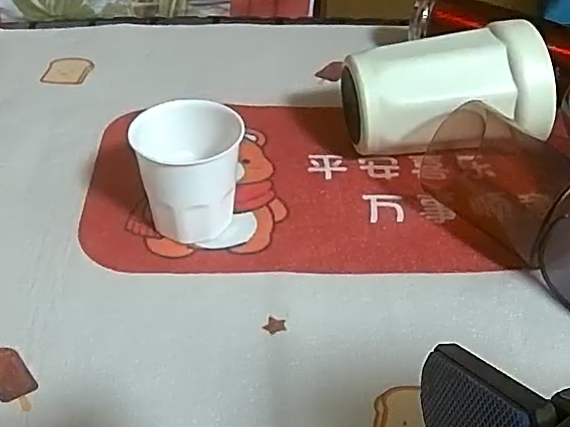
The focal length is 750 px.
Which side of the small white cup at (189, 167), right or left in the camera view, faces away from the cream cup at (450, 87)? Left
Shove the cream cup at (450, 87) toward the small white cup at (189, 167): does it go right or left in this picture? Left
